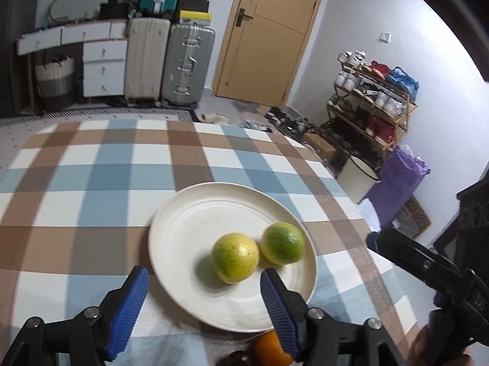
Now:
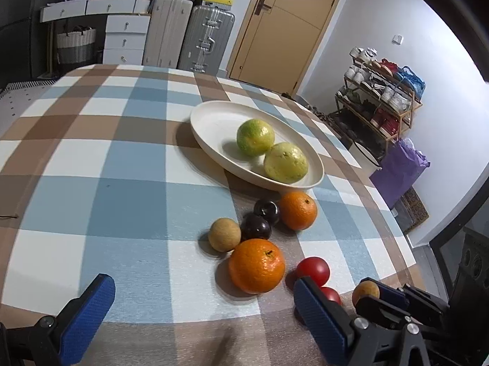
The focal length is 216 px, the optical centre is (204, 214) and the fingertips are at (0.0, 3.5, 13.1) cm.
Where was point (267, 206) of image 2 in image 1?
[238, 363]
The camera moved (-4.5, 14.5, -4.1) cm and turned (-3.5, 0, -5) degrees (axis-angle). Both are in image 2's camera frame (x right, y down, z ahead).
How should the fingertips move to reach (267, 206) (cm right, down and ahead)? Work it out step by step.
In image 1: (238, 363)
Lens distortion: too large to triangulate
Depth ~ 22.3 cm
Right of the camera ~ 6.7 cm
Down from the camera ~ -0.8 cm
From the fingertips = (right, down, depth) - fingertips = (6.7, -0.8, 22.3) - (0.0, 3.5, 13.1) = (6.7, -4.3, 9.2) cm
Would the fingertips close on that exact spot? no
